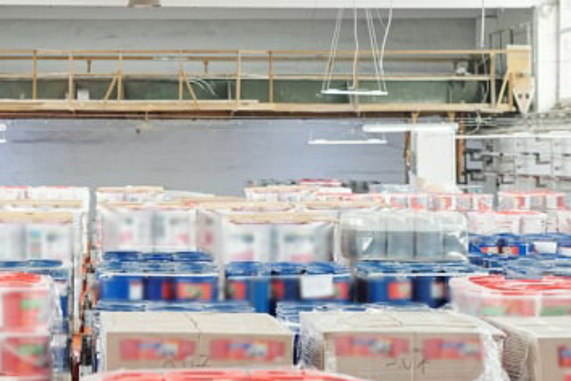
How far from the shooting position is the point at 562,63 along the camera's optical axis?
25161mm

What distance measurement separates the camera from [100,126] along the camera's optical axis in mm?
27136

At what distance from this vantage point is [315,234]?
10.2 meters

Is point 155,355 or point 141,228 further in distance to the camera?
point 141,228

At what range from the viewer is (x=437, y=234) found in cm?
1023

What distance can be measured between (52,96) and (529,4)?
11.3 m

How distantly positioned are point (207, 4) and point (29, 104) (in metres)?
4.42

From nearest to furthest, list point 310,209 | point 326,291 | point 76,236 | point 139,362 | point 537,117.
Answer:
point 139,362
point 326,291
point 76,236
point 310,209
point 537,117

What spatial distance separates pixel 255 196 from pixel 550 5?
1126 cm

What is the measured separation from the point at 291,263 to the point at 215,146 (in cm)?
1936

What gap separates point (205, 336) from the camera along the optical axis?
15.9 ft

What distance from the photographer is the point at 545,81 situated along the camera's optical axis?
25613 mm

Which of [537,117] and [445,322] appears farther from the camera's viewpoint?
[537,117]

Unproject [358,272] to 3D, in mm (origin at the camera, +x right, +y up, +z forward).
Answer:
(569, -643, 8303)

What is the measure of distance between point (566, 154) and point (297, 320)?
18229mm

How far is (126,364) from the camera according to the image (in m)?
4.79

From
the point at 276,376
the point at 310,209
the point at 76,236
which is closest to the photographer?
the point at 276,376

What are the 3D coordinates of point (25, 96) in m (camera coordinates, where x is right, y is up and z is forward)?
(-6.09, 2.22, 23.79)

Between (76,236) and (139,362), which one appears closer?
(139,362)

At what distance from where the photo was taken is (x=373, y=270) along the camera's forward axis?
829 centimetres

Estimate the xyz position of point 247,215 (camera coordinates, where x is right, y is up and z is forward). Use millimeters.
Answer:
(-393, -257, 10658)

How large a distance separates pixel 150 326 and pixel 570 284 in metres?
3.12

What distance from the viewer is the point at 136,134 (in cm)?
2739
